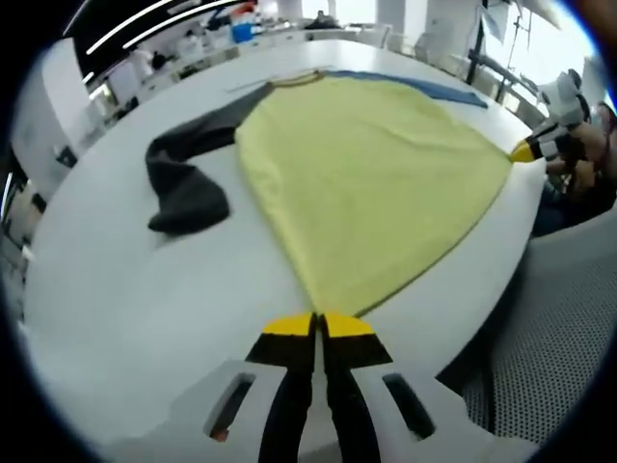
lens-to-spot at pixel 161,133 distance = 30 centimeters
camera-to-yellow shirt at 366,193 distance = 17 centimeters
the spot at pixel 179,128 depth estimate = 23 centimeters
